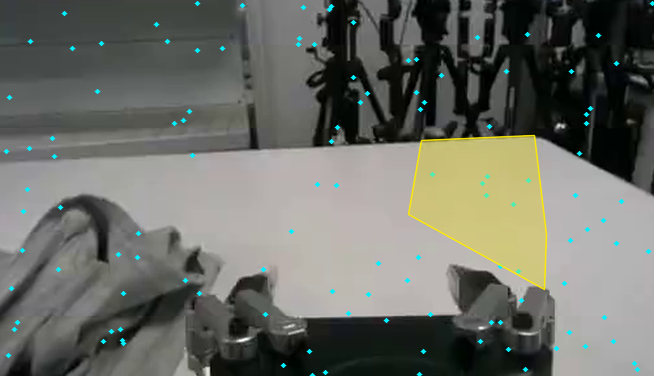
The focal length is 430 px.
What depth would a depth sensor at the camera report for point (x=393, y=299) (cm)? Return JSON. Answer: {"value_cm": 31.4}
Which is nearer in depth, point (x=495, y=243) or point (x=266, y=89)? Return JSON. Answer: {"value": "point (x=495, y=243)"}
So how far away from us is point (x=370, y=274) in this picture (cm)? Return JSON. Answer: {"value_cm": 34.6}
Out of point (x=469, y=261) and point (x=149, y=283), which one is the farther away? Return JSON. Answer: {"value": "point (x=469, y=261)"}
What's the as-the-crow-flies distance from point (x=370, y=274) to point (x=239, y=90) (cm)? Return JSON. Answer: {"value_cm": 115.2}
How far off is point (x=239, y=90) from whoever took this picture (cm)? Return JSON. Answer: {"value_cm": 139.0}
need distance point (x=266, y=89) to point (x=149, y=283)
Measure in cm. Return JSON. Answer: {"value_cm": 131.2}
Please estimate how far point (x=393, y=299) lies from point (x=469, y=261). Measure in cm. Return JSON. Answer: {"value_cm": 8.2}
